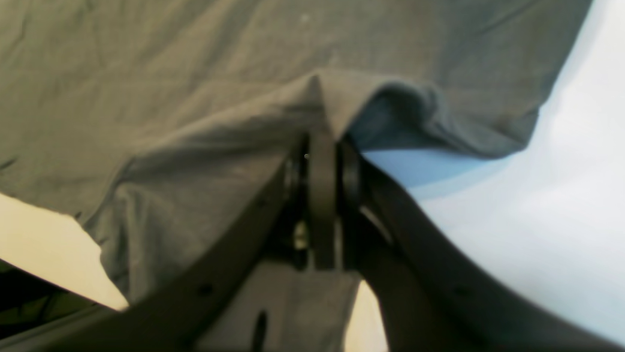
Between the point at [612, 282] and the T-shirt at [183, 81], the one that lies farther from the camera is the T-shirt at [183, 81].
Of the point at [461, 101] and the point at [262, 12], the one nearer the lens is the point at [461, 101].
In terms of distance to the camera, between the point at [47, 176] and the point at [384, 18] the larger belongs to the point at [47, 176].
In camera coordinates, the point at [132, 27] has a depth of 20 cm.
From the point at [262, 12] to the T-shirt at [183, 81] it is 6 cm.
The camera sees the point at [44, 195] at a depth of 22 cm.
